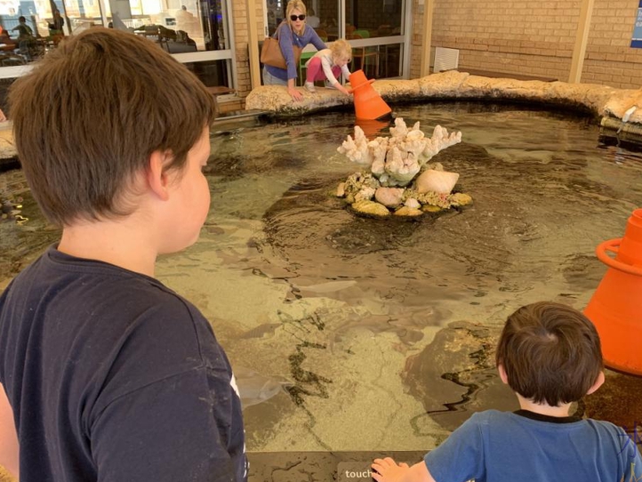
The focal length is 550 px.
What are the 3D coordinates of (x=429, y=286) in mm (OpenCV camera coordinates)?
(610, 257, 3058)

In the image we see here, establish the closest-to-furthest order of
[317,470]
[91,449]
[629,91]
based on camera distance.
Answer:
[91,449] < [317,470] < [629,91]

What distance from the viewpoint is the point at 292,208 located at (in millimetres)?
4306

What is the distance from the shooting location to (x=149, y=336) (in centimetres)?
67

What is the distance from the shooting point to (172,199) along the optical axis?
0.80 m

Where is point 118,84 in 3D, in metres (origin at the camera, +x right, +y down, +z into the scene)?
(-0.26, -0.20, 0.70)

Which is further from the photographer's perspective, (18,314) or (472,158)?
(472,158)

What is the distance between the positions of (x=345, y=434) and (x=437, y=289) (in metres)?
1.26

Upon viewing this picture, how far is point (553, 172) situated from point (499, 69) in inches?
258

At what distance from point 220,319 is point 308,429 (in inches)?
38.1

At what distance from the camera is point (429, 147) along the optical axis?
4.40m

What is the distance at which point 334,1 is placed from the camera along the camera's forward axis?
32.1 feet

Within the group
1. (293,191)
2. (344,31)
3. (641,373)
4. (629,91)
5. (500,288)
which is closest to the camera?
(641,373)

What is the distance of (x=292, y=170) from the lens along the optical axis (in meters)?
5.24

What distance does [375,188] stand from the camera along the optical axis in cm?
438

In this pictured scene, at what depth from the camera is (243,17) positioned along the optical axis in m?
8.66

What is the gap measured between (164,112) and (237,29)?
8.60 meters

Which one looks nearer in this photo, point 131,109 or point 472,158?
point 131,109

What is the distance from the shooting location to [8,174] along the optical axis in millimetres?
5407

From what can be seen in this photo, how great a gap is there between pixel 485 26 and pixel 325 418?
10.5 meters

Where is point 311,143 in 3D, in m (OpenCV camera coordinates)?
(-0.10, -1.08, 6.11)

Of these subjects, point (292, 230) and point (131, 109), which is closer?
point (131, 109)

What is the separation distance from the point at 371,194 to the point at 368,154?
0.34 metres
